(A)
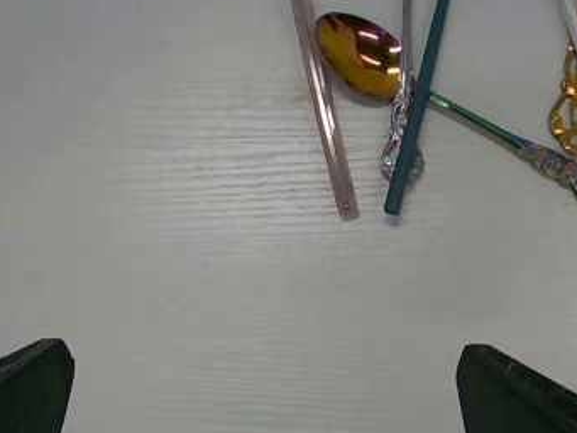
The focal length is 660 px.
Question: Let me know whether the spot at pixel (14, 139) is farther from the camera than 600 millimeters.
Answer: no

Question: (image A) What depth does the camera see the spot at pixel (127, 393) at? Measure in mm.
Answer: around 311 millimeters

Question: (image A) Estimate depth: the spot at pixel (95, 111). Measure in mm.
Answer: around 343 millimeters

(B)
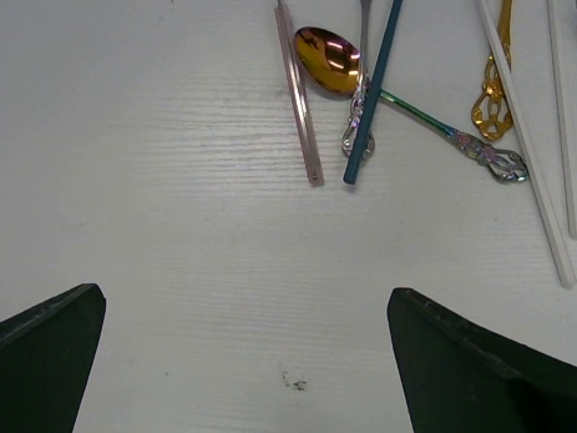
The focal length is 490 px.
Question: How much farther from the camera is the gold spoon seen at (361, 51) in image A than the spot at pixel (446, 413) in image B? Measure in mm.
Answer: 213 millimeters

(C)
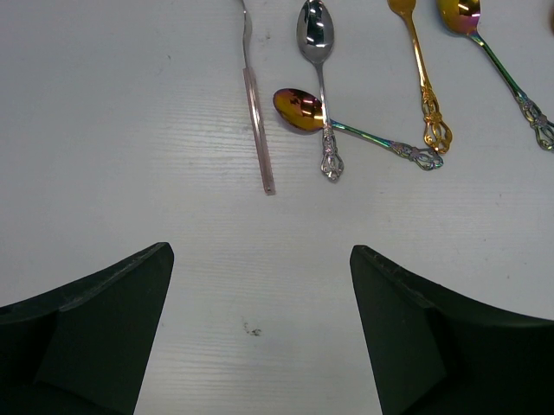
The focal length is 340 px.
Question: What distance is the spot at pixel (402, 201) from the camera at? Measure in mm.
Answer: around 306 millimeters

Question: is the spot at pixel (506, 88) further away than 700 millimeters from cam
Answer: no

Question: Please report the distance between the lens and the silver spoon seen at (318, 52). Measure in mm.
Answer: around 306 millimeters

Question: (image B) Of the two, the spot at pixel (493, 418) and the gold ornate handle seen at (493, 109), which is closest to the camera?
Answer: the spot at pixel (493, 418)

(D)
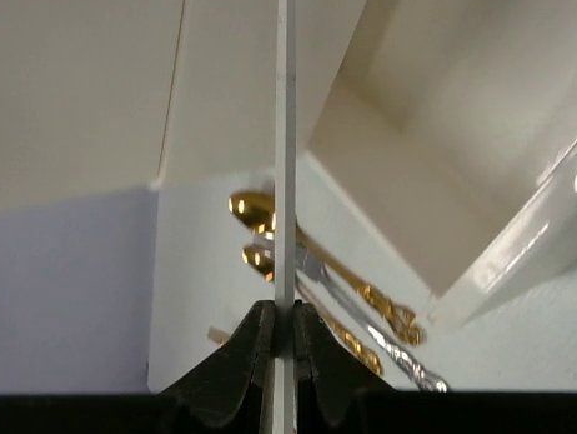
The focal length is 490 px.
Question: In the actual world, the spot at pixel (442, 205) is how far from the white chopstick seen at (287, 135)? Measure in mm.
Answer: around 124 millimeters

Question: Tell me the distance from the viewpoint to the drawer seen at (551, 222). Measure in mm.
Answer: around 156 millimeters

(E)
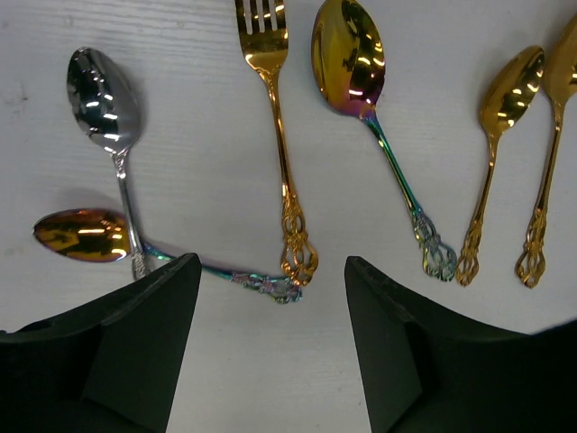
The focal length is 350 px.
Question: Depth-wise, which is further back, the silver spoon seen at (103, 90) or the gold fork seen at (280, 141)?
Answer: the gold fork

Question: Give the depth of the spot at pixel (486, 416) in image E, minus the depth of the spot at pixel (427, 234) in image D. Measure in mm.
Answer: -173 millimeters

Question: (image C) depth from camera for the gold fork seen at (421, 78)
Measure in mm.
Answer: around 312 millimeters

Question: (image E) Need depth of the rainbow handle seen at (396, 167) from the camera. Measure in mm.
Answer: around 227 millimeters

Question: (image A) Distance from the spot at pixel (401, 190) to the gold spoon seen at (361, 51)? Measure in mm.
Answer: around 68 millimeters

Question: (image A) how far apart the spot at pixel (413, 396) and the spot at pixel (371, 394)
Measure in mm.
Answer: around 19 millimeters

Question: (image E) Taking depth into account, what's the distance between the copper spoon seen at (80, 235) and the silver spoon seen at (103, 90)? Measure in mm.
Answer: around 79 millimeters

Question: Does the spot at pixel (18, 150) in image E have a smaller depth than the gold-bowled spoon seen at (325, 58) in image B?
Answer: yes

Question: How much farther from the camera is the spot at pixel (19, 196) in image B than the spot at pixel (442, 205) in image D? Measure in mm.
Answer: 75 millimeters

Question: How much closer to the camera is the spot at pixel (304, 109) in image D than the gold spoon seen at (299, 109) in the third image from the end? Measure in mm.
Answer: 69 millimeters

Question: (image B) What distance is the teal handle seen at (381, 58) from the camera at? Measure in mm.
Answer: around 312 millimeters

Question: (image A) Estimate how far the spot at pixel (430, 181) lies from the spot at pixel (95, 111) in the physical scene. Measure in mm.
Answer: around 172 millimeters

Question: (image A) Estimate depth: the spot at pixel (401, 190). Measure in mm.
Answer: around 307 millimeters

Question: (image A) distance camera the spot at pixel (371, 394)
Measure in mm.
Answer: around 300 millimeters

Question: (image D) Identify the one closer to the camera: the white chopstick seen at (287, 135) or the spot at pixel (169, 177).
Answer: the white chopstick seen at (287, 135)

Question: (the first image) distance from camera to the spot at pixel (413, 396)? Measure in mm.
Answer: around 297 millimeters

